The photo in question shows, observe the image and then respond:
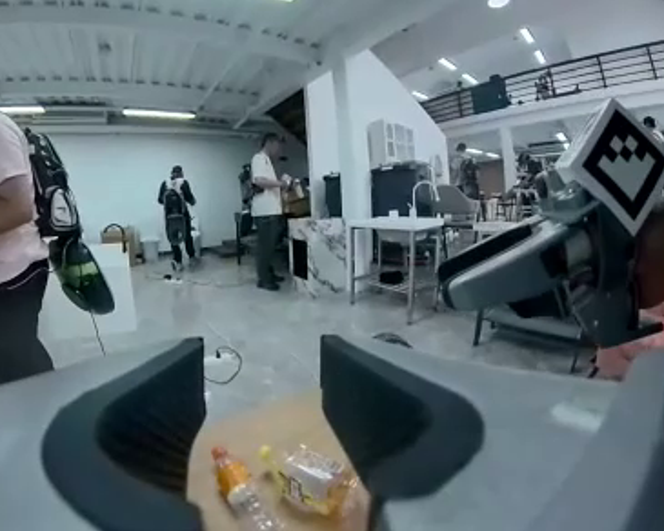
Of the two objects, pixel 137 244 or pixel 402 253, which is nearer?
pixel 402 253

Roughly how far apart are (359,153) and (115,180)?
13.670 feet

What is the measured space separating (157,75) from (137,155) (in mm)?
1792

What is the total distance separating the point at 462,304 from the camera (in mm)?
195

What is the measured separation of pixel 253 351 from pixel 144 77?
3.76m

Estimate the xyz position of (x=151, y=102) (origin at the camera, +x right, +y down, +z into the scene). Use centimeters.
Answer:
(-266.5, -243.9, 307.9)

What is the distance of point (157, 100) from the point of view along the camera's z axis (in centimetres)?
301.6

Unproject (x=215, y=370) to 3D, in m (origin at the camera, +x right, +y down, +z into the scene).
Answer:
(-0.664, 0.657, 1.555)

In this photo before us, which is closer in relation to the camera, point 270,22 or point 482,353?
point 482,353

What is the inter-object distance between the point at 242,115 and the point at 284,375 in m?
4.50

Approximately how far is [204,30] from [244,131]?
3.11 meters

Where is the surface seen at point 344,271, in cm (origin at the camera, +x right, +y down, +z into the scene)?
(13.8, 7.1, 306.5)

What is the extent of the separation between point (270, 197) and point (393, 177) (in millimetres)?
1323

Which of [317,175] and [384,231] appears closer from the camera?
[384,231]

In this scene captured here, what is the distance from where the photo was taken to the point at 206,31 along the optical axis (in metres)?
1.84

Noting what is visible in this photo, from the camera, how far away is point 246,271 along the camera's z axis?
384.4 cm

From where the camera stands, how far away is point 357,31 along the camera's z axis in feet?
7.34

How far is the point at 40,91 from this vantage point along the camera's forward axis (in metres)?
1.81

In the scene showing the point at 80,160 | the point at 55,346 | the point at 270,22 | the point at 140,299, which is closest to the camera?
the point at 55,346

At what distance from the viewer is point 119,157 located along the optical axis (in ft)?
11.88

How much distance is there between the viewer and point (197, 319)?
88.12 inches

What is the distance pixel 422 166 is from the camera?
2.78 metres

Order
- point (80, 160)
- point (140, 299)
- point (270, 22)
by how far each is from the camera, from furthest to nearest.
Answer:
point (80, 160), point (140, 299), point (270, 22)
